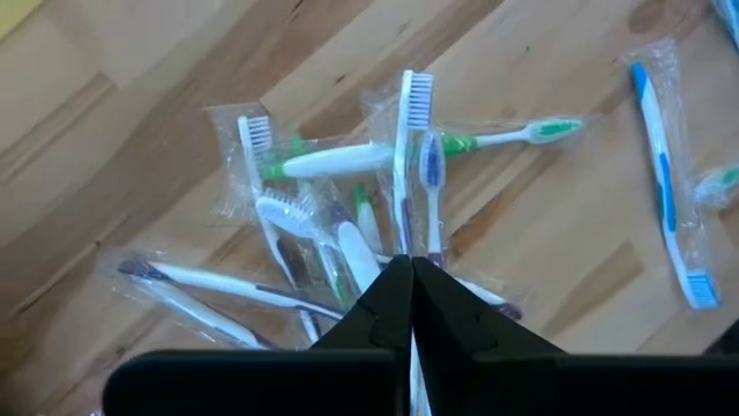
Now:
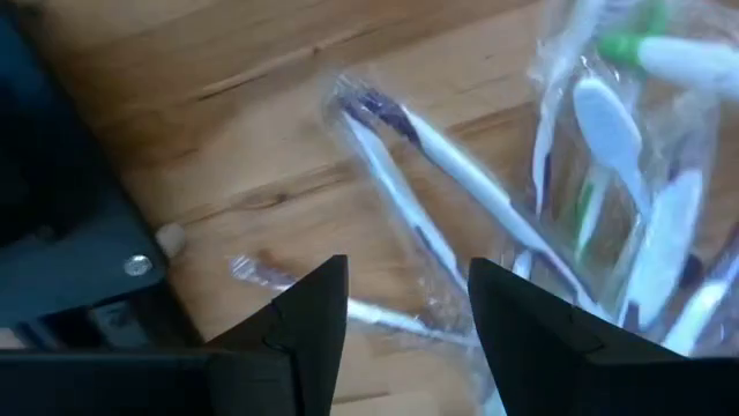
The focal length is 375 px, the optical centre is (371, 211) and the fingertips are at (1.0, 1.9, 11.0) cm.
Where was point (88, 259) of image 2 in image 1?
out of view
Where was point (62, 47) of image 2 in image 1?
out of view
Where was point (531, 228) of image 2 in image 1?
[280, 295]
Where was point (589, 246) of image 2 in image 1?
[340, 287]
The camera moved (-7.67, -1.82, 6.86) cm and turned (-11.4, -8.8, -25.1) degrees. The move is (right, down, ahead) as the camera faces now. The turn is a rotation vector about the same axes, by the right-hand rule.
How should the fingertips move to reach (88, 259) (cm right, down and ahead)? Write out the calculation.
Same point in image 1: out of view, so can't triangulate
Depth ≈ 14.8 cm
Right of the camera = (x - centre x) · depth / focal length = (88 - 371) · 14.8 / 375 = -11.2 cm
Down from the camera = (y - centre y) · depth / focal length = (259 - 211) · 14.8 / 375 = 1.9 cm
From the fingertips = (right, down, depth) - fingertips = (-11.2, 1.9, 14.8) - (1.0, 1.9, 11.0) = (-12.2, 0.0, 3.8) cm
Between the fingers? no
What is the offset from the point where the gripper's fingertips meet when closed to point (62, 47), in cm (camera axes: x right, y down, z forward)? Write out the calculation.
Same point in image 1: out of view, so can't triangulate
Depth ≈ 13.5 cm
Right of the camera ≈ -11.3 cm
Down from the camera ≈ -6.0 cm
From the fingertips = (right, down, depth) - fingertips = (-11.3, -6.0, 13.5) - (1.0, 1.9, 11.0) = (-12.3, -7.9, 2.5) cm
Between the fingers? no
